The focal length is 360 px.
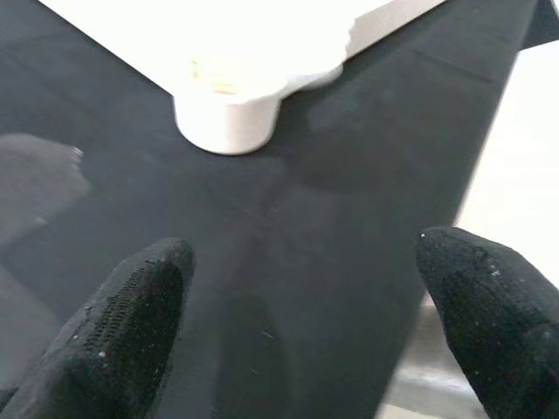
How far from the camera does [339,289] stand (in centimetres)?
16.5

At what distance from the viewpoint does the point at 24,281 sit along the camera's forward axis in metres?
0.14

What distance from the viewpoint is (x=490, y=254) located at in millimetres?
74

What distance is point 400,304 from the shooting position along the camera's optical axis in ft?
0.54

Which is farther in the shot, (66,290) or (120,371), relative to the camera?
(66,290)

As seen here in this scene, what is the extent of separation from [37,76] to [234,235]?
169 millimetres

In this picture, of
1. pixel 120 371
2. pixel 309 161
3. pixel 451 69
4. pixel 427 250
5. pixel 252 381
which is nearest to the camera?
pixel 120 371

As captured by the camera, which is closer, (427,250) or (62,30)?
(427,250)

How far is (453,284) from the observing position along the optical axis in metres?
0.08

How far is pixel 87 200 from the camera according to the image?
174 millimetres

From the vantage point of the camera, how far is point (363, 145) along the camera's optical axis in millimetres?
229

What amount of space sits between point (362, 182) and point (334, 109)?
0.222 feet

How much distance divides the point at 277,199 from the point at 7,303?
126mm

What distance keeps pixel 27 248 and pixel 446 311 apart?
0.549ft

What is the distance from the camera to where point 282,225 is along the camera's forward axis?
0.18 m

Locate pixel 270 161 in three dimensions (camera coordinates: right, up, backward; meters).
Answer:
(-0.007, 0.028, -0.207)

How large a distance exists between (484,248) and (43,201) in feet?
0.61

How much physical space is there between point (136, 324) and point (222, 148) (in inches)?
5.68

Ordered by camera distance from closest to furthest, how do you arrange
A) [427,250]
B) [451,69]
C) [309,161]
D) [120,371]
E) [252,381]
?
1. [120,371]
2. [427,250]
3. [252,381]
4. [309,161]
5. [451,69]

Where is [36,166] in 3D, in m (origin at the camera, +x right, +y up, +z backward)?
(-0.128, 0.022, -0.181)

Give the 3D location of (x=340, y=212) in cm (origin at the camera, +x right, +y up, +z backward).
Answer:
(3.1, -0.2, -19.3)

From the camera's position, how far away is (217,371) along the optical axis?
5.34 inches

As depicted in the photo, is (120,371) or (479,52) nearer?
(120,371)
